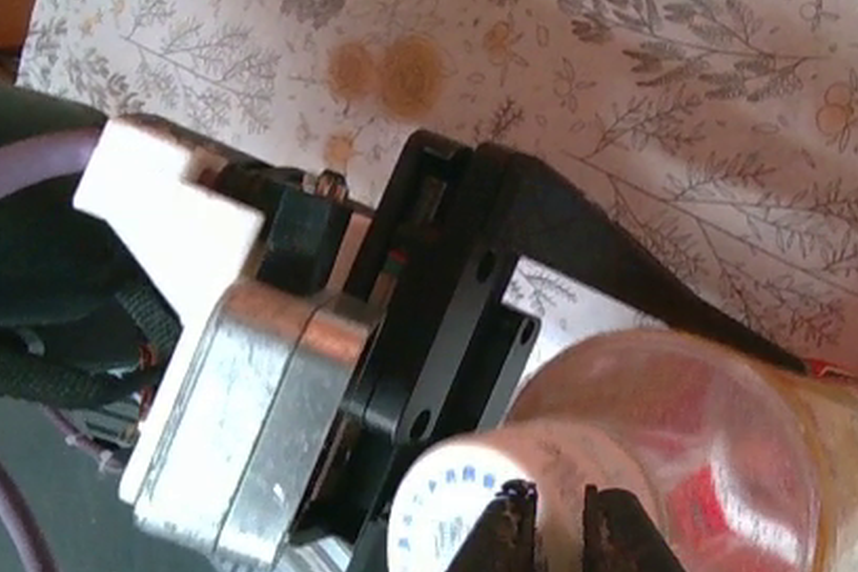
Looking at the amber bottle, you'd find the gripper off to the left in this shot.
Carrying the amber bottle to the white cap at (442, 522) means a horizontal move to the left in the frame.
